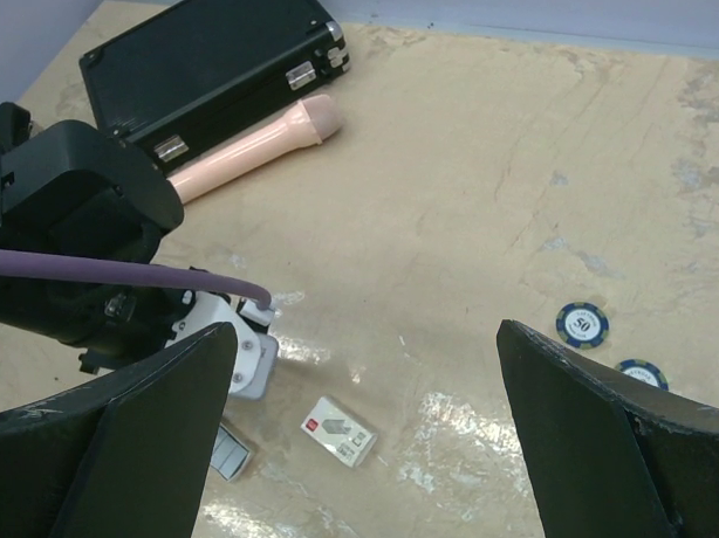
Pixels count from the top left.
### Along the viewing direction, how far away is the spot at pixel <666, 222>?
391 mm

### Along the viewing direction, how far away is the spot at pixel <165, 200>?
246 mm

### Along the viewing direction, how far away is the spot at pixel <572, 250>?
400 mm

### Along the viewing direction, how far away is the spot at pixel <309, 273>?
451 mm

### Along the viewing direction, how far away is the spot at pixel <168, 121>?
504 mm

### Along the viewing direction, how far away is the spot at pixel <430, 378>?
381 mm

